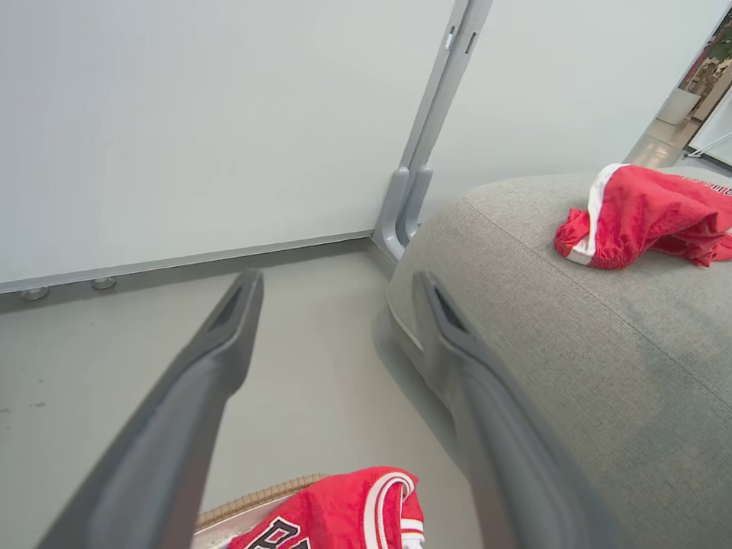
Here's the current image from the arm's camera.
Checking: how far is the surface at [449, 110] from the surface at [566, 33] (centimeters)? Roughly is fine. 31 centimeters
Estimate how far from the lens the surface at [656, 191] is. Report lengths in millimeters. 405 millimeters
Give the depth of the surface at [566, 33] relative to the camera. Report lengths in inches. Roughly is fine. 31 inches
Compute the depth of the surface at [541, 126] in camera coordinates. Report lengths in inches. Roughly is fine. 38 inches
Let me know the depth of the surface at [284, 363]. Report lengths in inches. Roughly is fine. 24 inches
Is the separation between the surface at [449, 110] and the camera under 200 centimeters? yes
